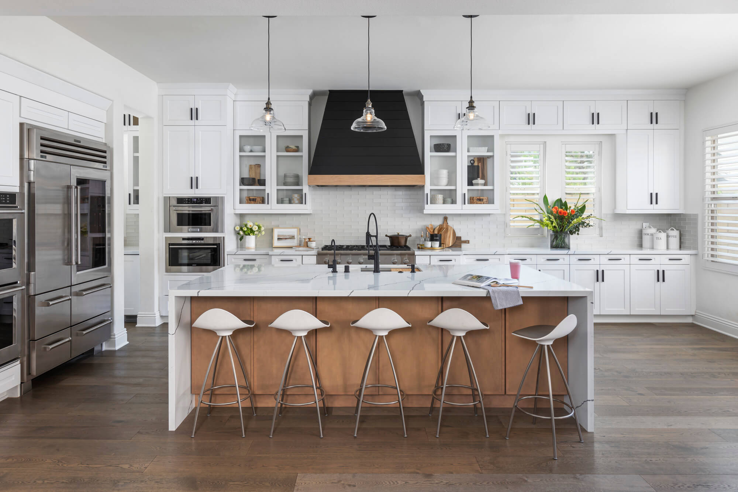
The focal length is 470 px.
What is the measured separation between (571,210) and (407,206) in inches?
83.6

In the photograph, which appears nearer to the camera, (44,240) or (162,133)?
(44,240)

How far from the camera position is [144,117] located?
560cm

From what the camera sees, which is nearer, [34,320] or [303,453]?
[303,453]

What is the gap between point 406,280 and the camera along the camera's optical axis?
3.34 m

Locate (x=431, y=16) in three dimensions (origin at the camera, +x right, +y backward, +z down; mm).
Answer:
(510, -3768, -1856)

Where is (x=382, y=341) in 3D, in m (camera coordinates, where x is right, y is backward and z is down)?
(0.10, -3.26, 0.67)

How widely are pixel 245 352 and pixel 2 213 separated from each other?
6.43 ft

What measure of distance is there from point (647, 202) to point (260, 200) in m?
5.00

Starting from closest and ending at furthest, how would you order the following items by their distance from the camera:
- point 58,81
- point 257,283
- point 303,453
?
1. point 303,453
2. point 257,283
3. point 58,81

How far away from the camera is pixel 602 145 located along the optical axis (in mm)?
6301

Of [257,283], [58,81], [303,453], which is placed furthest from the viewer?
[58,81]

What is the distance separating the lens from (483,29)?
4.01 metres

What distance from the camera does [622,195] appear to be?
239 inches

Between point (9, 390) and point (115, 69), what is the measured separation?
10.3 feet

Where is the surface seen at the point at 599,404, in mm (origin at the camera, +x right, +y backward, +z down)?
(1669, -3373, 1148)

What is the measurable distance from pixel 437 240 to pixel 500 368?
9.31 ft

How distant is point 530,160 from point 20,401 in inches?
240

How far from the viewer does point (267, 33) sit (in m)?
4.12

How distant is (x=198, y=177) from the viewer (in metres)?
5.72

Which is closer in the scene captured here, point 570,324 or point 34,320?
point 570,324

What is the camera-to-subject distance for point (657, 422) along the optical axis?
121 inches

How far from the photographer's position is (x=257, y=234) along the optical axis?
615 centimetres
